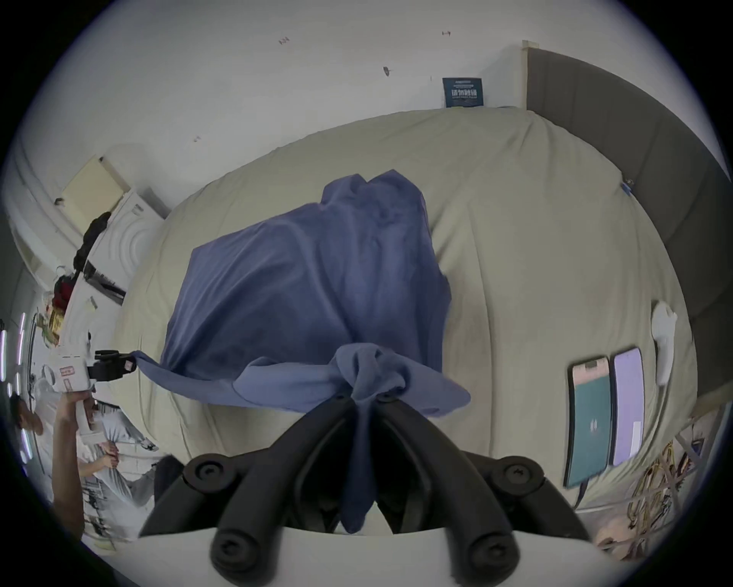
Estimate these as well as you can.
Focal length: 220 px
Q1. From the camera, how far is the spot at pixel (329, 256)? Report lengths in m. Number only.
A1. 0.330

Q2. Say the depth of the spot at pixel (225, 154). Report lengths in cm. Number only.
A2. 83.3

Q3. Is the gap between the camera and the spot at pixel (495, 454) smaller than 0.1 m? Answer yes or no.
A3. No

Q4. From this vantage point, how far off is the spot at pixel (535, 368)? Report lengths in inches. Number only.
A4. 7.7

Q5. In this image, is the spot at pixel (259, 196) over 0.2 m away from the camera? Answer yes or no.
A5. Yes

